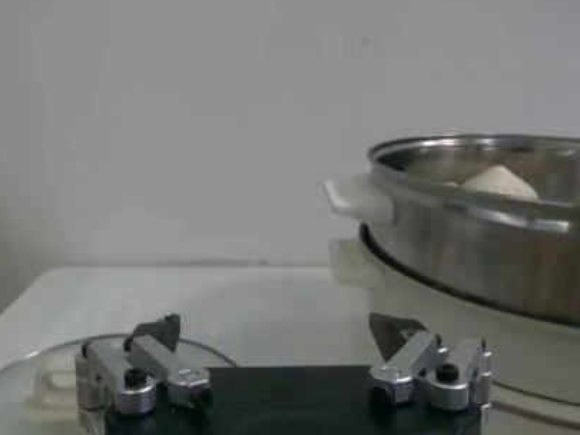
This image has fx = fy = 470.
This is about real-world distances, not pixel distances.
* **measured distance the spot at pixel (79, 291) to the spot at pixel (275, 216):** 0.29 meters
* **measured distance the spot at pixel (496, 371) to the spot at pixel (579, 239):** 0.10 meters
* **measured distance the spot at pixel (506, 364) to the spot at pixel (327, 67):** 0.46 meters
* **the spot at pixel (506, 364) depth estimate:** 0.31 meters
